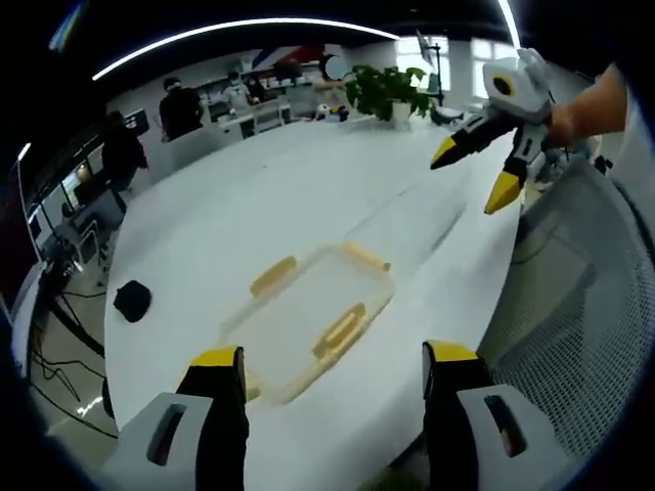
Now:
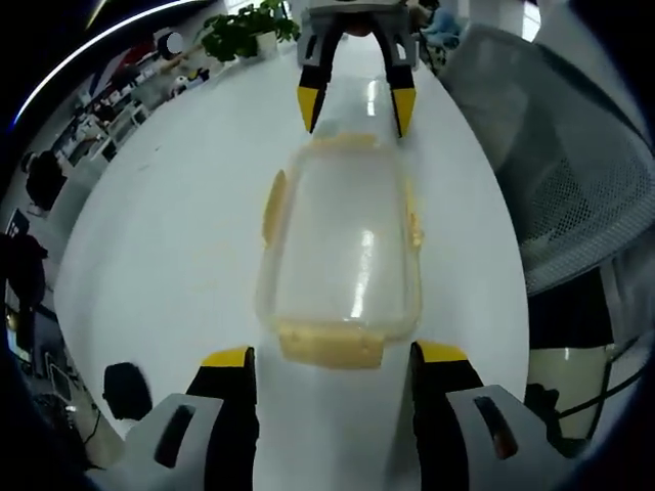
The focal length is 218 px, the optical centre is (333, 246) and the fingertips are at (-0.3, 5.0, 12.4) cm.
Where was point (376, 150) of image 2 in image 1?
[378, 277]
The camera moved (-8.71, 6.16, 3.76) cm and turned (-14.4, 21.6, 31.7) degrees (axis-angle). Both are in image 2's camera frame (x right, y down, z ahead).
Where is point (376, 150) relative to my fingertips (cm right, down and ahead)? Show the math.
Match in image 1: (378, 277)
Lens distortion: small
Without the rotation = (378, 277) rotated by (14.4, -21.6, -31.7) degrees = (293, 218)
Parallax in x = 293 - 376 = -83 px
Pixels from centre = 293 - 333 = -40 px
Depth = (focal length × move right - pixels from centre × move ahead) / parallax = (218 × (-8.71) - (-40) × 3.76) / (-83) = (-1898.78 - (-150.4)) / (-83) = -1748.38 / (-83) = 21.1 cm
Right of the camera ≈ 4.5 cm
Down from the camera ≈ -10.0 cm
From the fingertips = (right, down, depth) - fingertips = (4.5, -10.0, 21.1) - (-0.3, 5.0, 12.4) = (4.8, -15.0, 8.7) cm
Between the fingers? no
